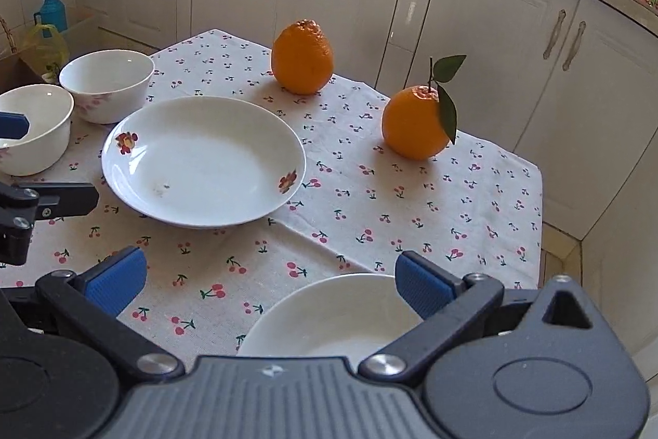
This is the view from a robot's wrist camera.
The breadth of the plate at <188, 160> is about 17.8 cm.
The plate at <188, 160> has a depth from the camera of 37.1 cm.
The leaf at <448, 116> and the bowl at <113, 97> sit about 34.0 cm from each other.
